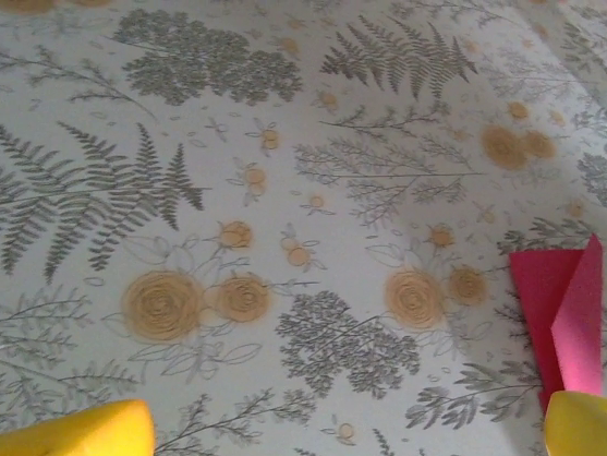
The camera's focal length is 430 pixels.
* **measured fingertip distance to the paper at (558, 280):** 257 mm
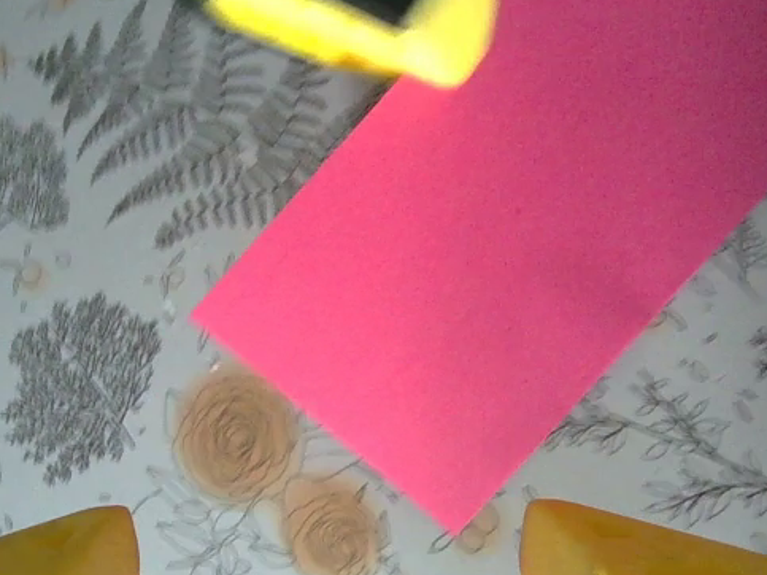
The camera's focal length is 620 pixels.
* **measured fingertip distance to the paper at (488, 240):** 89 mm
